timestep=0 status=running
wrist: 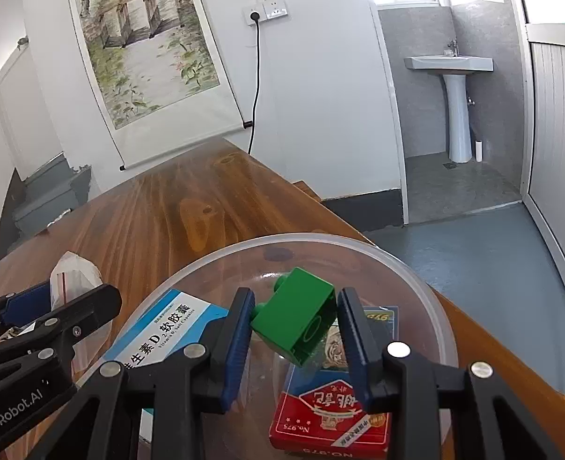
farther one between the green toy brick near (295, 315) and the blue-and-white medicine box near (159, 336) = blue-and-white medicine box
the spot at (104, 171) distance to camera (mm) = 1440
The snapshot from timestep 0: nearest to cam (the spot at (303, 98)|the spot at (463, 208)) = spot at (303, 98)
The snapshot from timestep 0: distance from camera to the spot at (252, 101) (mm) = 1158
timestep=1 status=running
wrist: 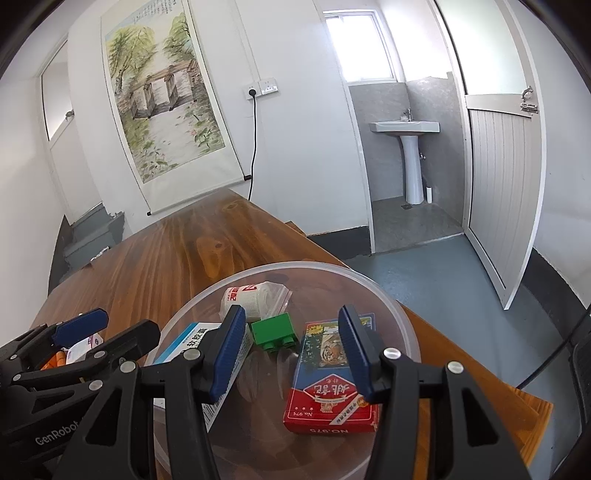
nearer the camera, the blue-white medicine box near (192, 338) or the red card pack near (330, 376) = red card pack
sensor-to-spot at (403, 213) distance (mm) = 1834
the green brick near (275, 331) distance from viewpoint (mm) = 169
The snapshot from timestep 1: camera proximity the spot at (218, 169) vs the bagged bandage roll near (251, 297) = bagged bandage roll near (251, 297)
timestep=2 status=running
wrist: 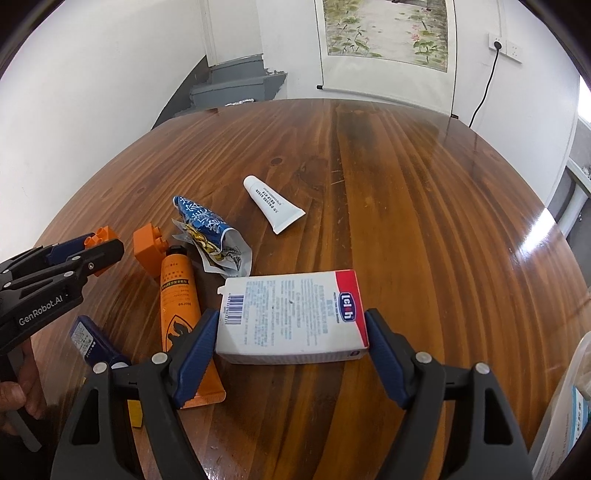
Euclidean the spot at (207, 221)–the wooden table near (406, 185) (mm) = 205
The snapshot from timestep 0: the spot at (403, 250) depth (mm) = 1305
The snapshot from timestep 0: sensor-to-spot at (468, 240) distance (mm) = 1199
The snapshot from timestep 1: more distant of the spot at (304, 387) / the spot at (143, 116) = spot at (143, 116)
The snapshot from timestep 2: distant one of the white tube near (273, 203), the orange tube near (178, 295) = white tube
